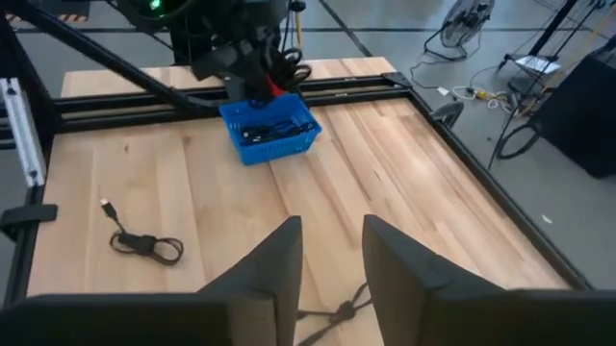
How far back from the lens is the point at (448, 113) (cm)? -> ~69.7 cm
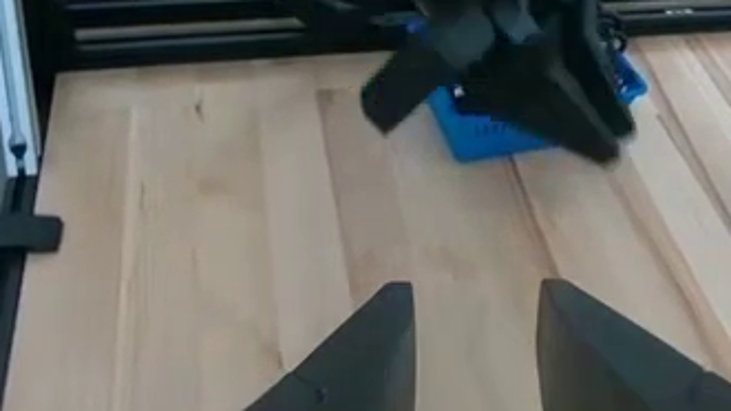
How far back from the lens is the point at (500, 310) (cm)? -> ~44.7 cm
